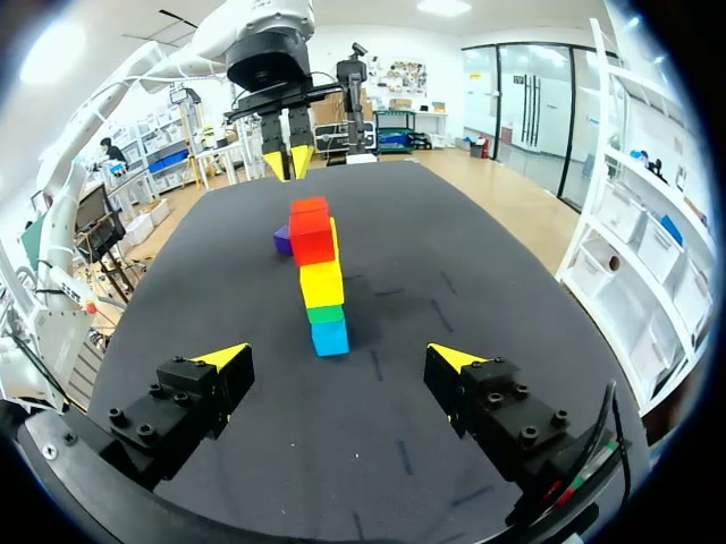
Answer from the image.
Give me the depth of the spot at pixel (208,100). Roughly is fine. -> around 2.9 m
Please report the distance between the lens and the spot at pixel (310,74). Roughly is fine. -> around 0.2 m
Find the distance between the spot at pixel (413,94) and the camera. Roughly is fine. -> around 3.6 m
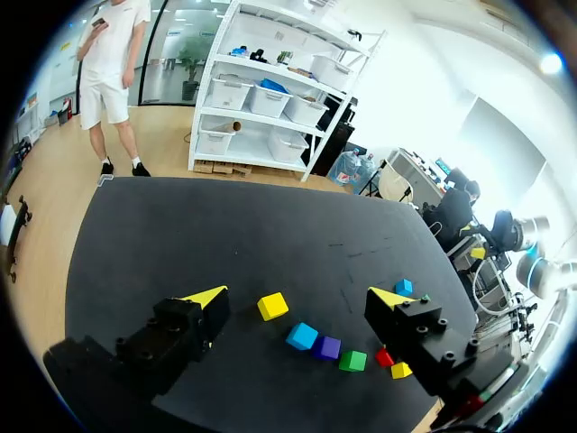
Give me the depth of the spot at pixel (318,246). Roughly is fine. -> around 0.4 m
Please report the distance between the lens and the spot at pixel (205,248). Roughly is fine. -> around 0.3 m
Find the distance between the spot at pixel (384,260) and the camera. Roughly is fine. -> around 0.5 m
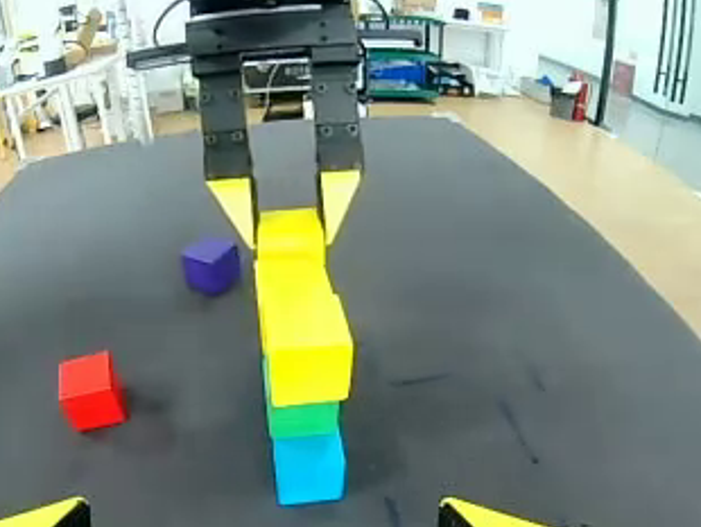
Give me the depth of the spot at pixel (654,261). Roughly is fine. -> around 2.0 m
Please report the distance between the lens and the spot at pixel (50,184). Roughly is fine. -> around 0.5 m
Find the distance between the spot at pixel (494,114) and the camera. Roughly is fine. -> around 3.8 m
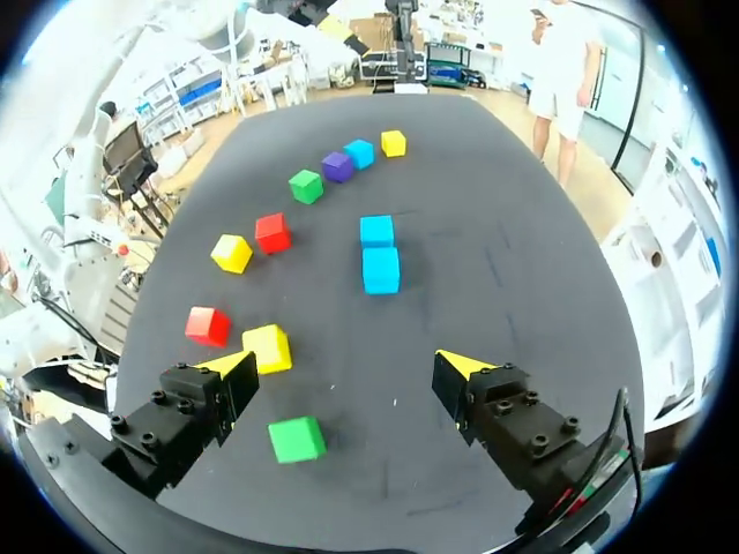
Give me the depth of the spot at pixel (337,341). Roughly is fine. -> around 0.2 m
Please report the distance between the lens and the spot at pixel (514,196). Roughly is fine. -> around 0.3 m
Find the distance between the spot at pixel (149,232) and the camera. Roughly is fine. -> around 1.6 m
